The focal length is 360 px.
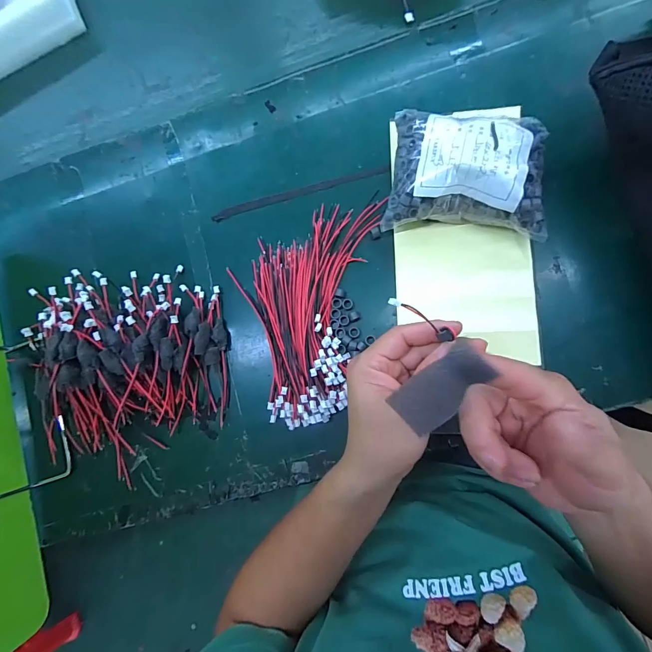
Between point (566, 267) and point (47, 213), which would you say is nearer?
point (566, 267)

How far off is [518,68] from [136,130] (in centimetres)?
39.8

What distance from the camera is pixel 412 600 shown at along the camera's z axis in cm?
29.3

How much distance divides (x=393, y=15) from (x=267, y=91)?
15.2 cm

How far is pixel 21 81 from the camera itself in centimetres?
43.7

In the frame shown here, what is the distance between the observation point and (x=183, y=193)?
0.38 m

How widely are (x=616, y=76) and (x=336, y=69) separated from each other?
0.24 meters

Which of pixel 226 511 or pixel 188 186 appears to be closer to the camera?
pixel 188 186

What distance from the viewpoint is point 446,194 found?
1.014 ft

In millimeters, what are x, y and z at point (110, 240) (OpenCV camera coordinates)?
(-229, -90, 385)

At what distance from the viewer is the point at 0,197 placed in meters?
0.41

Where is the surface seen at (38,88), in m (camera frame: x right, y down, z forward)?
(-0.342, -0.283, 0.432)

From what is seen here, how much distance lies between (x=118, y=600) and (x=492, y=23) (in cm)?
148.9

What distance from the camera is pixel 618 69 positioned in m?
0.26

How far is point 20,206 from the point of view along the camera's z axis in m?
0.40

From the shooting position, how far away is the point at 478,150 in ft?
0.95

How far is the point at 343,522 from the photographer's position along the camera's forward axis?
0.887 feet

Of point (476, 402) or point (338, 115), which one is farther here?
point (338, 115)

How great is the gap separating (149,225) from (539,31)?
43.3 centimetres

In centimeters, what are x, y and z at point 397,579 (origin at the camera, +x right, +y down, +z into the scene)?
(6.1, 21.6, 31.0)

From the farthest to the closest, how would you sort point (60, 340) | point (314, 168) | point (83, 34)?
point (83, 34), point (314, 168), point (60, 340)

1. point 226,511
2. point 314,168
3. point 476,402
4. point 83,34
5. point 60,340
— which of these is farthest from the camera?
point 226,511

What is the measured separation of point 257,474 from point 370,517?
0.384 feet
